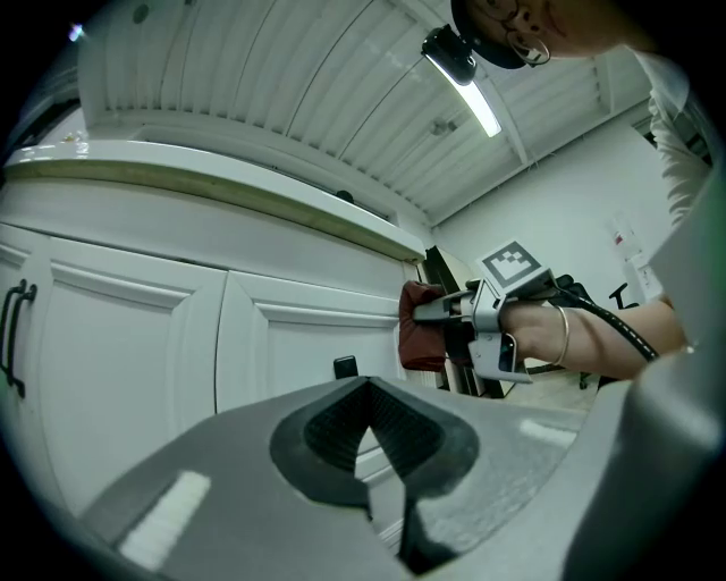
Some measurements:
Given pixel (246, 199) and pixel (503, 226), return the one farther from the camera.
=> pixel (503, 226)
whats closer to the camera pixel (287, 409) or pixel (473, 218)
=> pixel (287, 409)
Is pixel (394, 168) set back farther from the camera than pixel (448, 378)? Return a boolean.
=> true
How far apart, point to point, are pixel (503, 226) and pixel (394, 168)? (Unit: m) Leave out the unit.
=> 1.80
